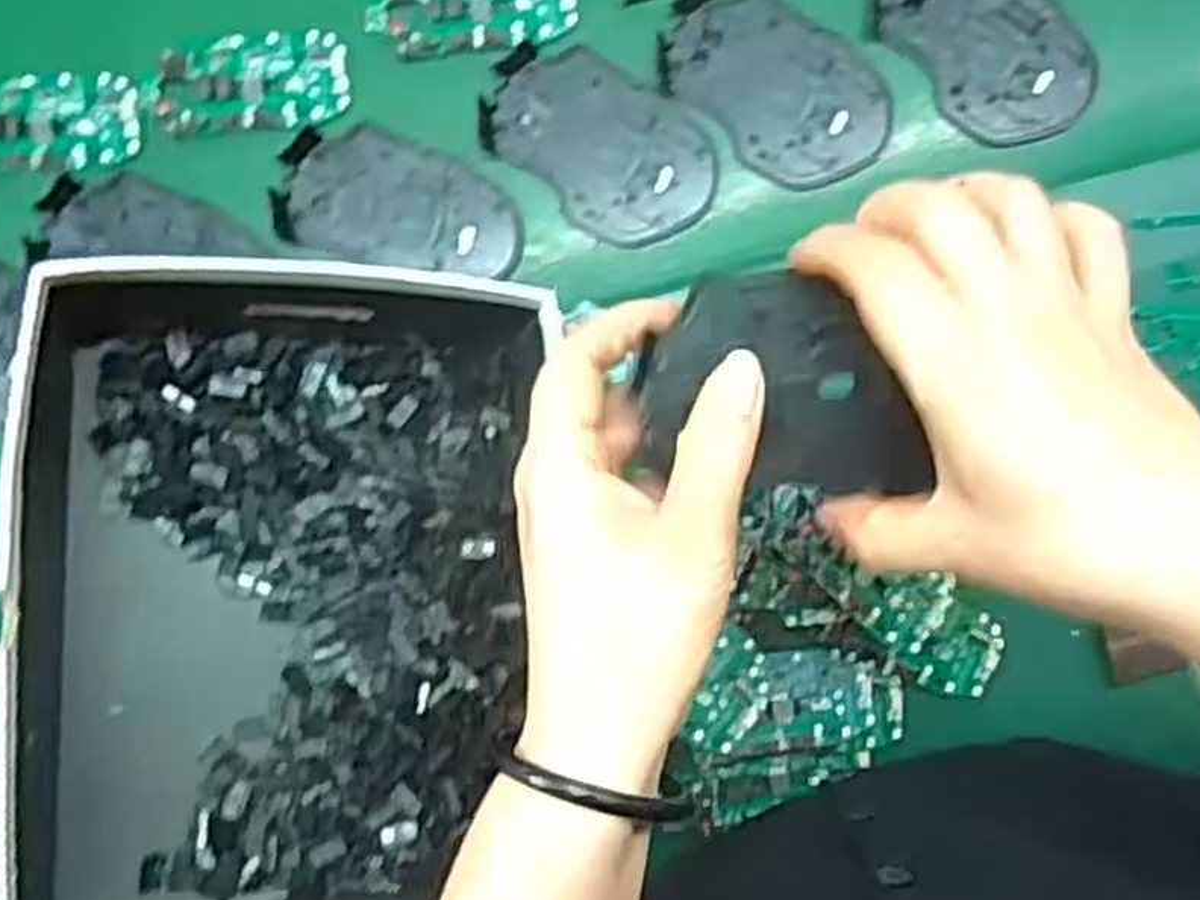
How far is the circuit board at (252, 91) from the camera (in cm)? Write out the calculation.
Edges: (152, 91), (351, 80)
True size ≈ 9.7 cm
Size in pixels = √((351 − 152)² + (91 − 80)²) = 199 px
Focal length ≈ 1110 px
Depth = focal length × true size ÷ size in pixels = 1110 × 9.7 ÷ 199 = 54.1 cm
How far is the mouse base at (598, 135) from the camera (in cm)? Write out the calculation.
Edges: (495, 70), (710, 208)
True size ≈ 12.5 cm
Size in pixels = √((710 − 495)² + (208 − 70)²) = 255 px
Depth = focal length × true size ÷ size in pixels = 1110 × 12.5 ÷ 255 = 54.4 cm
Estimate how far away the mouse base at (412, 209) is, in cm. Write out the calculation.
Edges: (271, 192), (522, 225)
True size ≈ 12.4 cm
Size in pixels = √((522 − 271)² + (225 − 192)²) = 253 px
Depth = focal length × true size ÷ size in pixels = 1110 × 12.4 ÷ 253 = 54.4 cm
